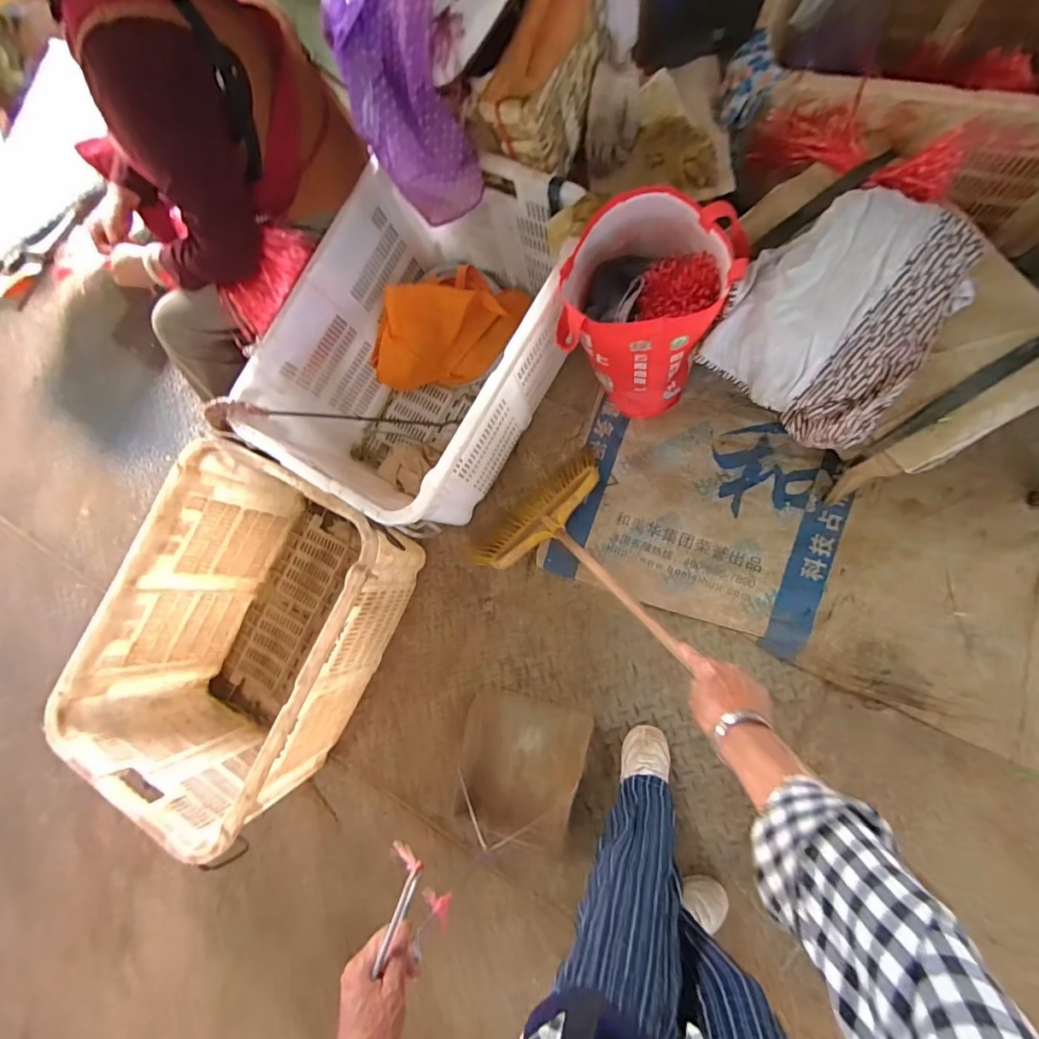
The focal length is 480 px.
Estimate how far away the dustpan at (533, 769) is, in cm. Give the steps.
Edges: (526, 696), (489, 852)
Real size ≈ 33.2 cm
Size in the image = √((526 − 489)² + (852 − 696)²) = 160 px
Distance from the camera = focal length × real size / size in the image = 480 × 33.2 / 160 = 99.6 cm
